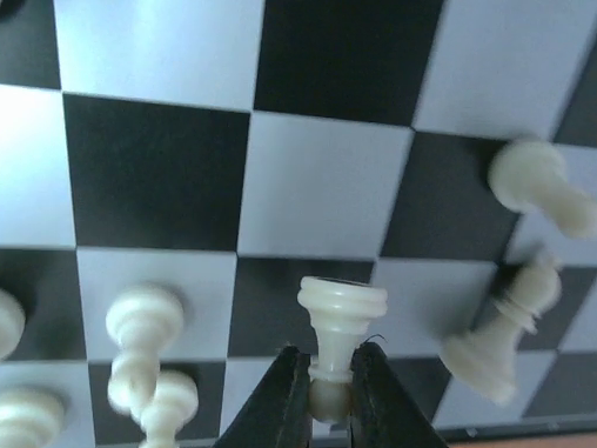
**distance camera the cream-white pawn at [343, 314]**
3.3 in.

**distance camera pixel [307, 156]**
3.5 in.

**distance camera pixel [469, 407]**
5.6 in.

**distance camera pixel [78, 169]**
3.3 in.

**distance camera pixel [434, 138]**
3.6 in.

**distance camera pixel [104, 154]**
3.3 in.

